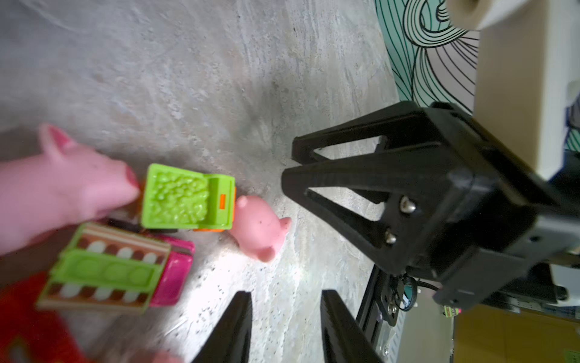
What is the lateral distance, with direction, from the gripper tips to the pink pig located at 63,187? left: 7.2 cm
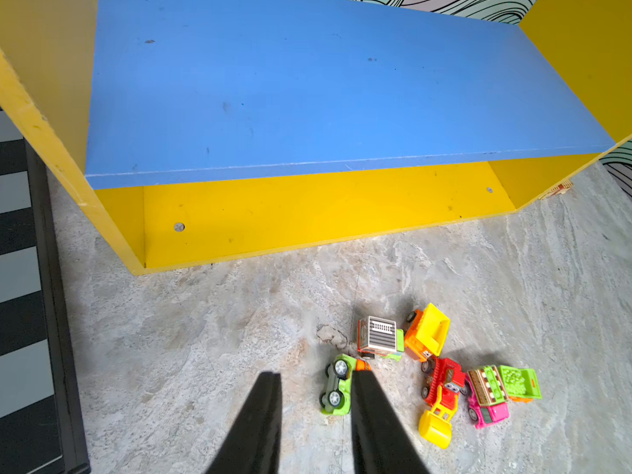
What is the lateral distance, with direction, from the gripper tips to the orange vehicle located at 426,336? right: 10.7 cm
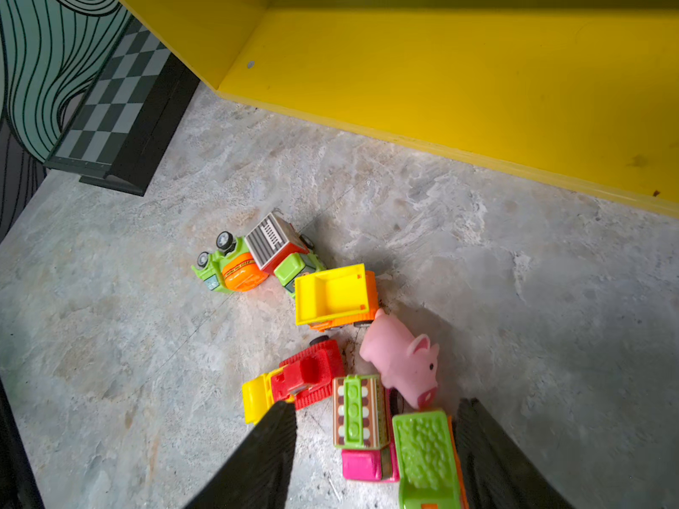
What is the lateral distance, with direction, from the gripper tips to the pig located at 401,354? right: 1.4 cm
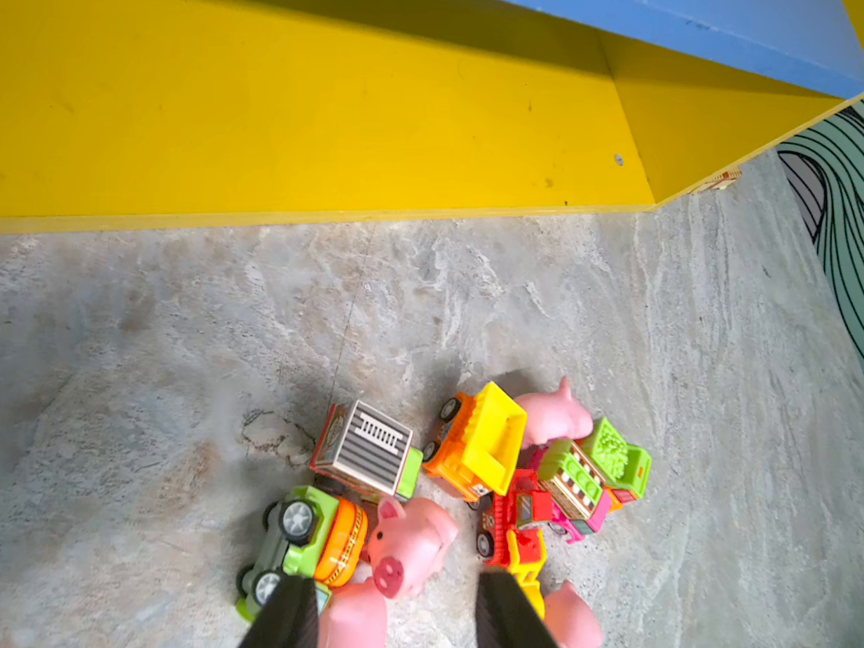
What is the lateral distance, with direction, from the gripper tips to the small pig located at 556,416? right: 8.3 cm
